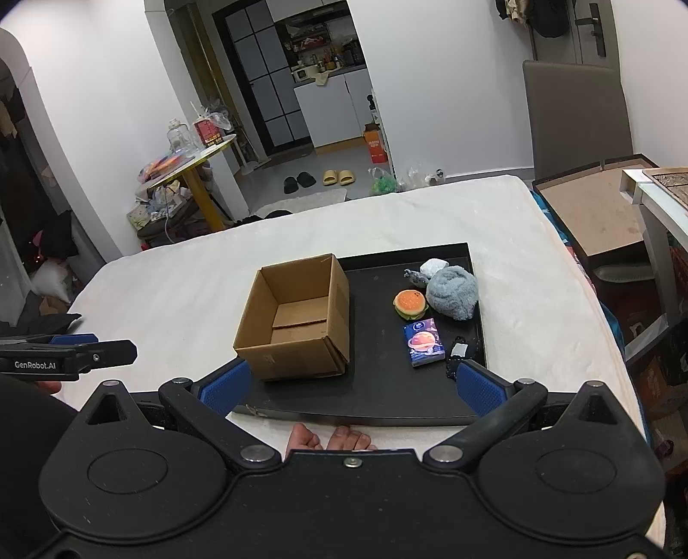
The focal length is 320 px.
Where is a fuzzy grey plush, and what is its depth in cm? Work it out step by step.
Location: (452, 288)
Opposite edges: (430, 280), (476, 302)
Size in the image = sqrt((476 - 430)^2 + (302 - 280)^2) = 51 px
True size ≈ 7.3 cm
Distance = focal length * true size / size in the image = 320 * 7.3 / 51 = 45.8 cm
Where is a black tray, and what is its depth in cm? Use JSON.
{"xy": [381, 389], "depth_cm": 41.0}
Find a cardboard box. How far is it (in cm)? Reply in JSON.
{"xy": [287, 348], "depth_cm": 39.5}
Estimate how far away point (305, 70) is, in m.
2.21
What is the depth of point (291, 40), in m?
2.28
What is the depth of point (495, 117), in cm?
132.8
